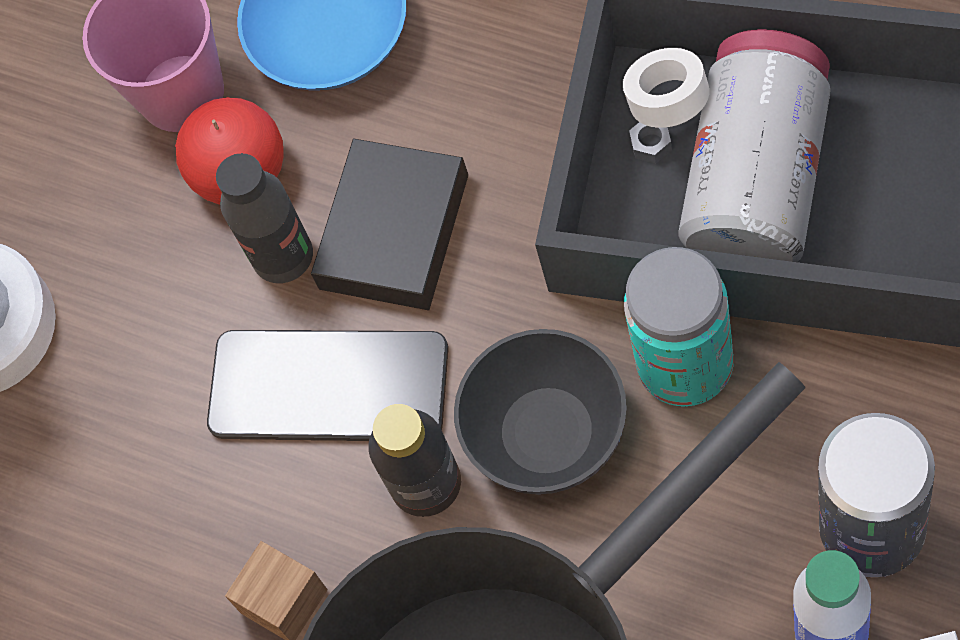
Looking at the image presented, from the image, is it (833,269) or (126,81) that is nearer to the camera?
(833,269)

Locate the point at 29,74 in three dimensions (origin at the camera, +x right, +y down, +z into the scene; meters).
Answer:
(-0.326, -0.178, 1.601)

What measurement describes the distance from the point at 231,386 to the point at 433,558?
0.721 feet

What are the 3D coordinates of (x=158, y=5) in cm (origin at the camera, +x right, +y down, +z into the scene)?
(-22.4, -21.9, 153.6)

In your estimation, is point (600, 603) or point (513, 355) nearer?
point (600, 603)

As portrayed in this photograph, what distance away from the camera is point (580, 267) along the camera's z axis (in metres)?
1.426

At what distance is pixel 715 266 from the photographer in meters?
1.383

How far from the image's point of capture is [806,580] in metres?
1.238

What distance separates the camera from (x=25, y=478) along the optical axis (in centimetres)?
147.7

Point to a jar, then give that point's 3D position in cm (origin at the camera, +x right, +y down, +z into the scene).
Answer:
(757, 147), at (17.6, -10.9, 140.2)

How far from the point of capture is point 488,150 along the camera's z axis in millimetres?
1523

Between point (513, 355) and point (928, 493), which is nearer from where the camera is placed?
point (928, 493)

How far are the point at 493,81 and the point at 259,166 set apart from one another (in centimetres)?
21.7

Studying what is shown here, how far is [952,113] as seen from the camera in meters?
1.481

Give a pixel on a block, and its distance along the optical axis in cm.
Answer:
(276, 592), 137.7 cm

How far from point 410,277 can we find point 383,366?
6.2 cm

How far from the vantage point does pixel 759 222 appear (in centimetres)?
138.5

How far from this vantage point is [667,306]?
1.327m

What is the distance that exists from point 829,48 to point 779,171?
5.05 inches
